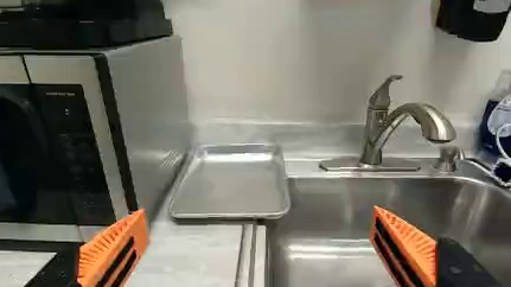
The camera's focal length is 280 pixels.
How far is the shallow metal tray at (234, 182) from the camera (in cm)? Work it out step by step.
True span ≈ 24.6 cm
Edge pixels: (179, 182), (286, 182)
Span in the image = 286 − 179 = 107 px
Distance = focal length × true span / span in the image = 280 × 24.6 / 107 = 64.4 cm
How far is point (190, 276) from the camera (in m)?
0.435
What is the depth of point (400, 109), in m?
0.584
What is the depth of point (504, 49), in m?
0.714
